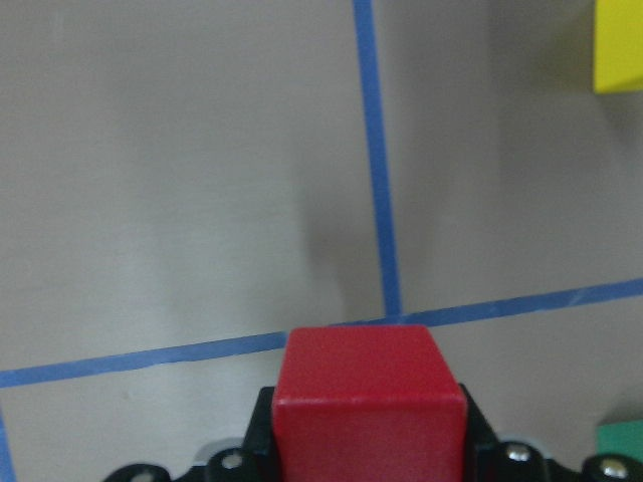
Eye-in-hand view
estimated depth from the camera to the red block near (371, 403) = 12.0 cm
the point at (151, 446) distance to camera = 27.1 cm
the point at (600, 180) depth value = 25.2 cm
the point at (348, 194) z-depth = 25.1 cm
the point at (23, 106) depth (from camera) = 24.1 cm
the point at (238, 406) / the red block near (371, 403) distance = 16.9 cm
